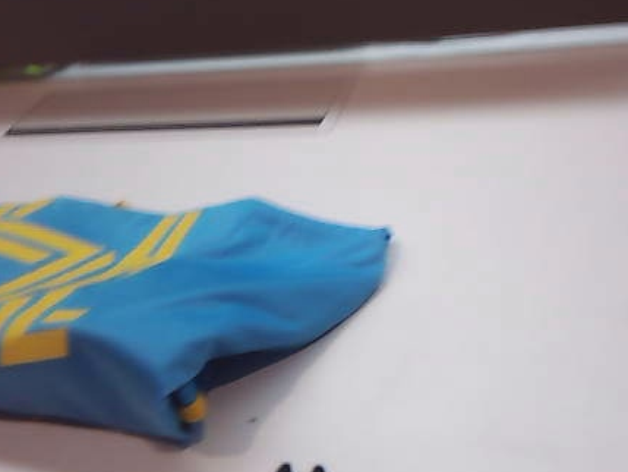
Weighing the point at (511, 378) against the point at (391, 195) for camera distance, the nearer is the point at (511, 378).
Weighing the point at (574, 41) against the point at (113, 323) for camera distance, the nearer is the point at (113, 323).
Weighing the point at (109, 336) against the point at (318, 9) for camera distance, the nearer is the point at (109, 336).
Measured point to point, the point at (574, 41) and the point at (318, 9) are 29 cm apart.
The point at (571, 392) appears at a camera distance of 36 cm.
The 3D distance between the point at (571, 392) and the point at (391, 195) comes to 23 cm.
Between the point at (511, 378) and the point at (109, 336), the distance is 22 cm.
